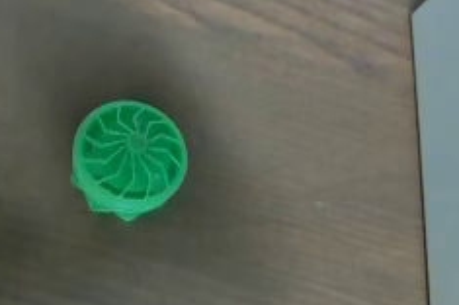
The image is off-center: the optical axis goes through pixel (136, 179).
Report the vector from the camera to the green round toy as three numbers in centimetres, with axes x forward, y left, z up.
[28.0, 0.3, 0.9]
